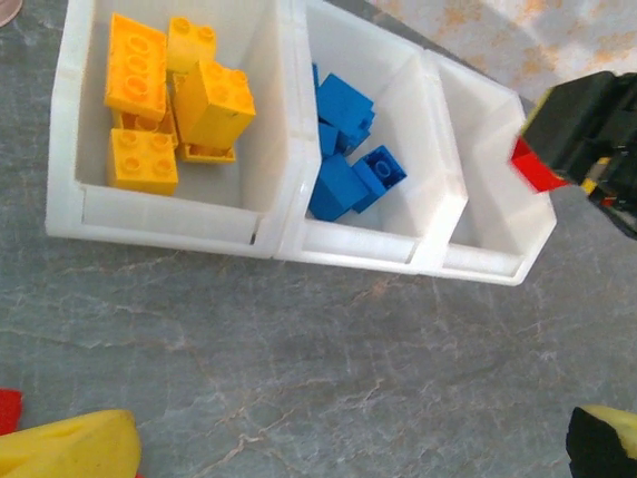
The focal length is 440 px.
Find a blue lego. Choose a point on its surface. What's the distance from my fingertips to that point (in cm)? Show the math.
Where the fingertips would meet: at (349, 430), depth ≈ 9.4 cm
Blue lego: at (329, 133), depth ≈ 30.6 cm
Forward = object depth - fingertip depth = 30.6 - 9.4 = 21.2 cm
Right of the fingertips ≈ -1.2 cm
Down from the fingertips ≈ -12.9 cm
Total distance = √(forward² + right² + down²) = √(21.2² + (-1.2)² + (-12.9)²) = 24.8 cm
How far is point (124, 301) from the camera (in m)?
0.247
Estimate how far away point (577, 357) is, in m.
0.456
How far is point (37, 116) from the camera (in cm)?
25.7
